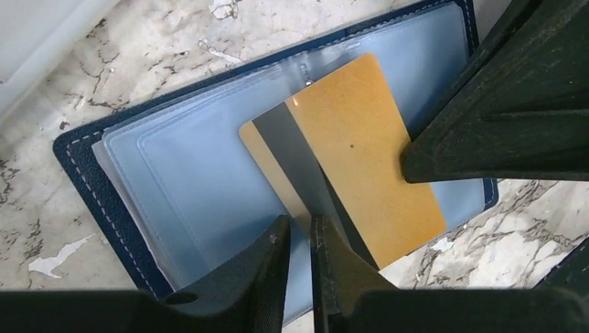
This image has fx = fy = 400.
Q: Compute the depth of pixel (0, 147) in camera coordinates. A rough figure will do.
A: around 12 centimeters
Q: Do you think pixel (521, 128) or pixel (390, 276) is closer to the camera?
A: pixel (521, 128)
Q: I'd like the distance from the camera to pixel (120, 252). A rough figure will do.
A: around 13 centimeters
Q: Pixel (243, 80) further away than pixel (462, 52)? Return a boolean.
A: false
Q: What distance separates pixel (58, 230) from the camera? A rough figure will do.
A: around 13 centimeters
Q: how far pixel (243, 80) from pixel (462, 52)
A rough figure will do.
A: around 9 centimeters
